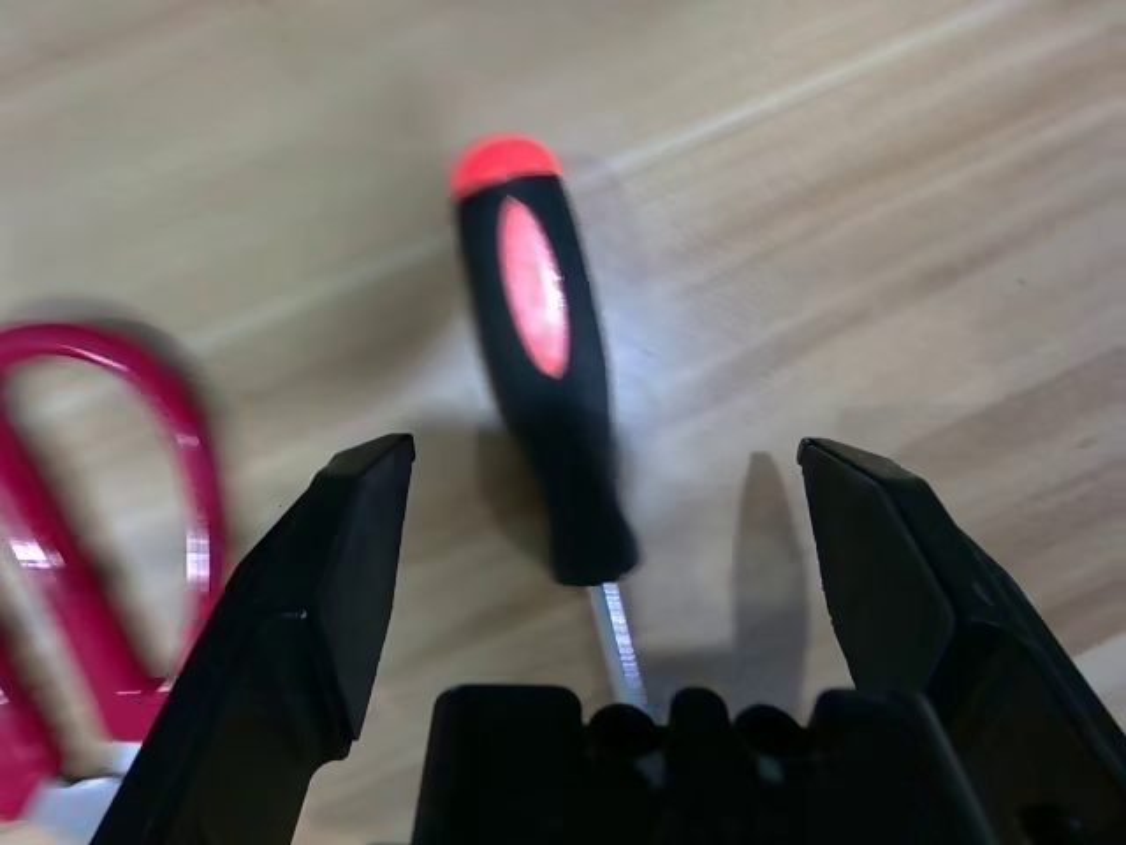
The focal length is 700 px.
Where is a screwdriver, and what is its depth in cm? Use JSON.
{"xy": [542, 361], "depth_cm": 13.0}
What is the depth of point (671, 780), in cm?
5.7
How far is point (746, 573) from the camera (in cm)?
14.3
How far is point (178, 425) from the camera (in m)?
0.141
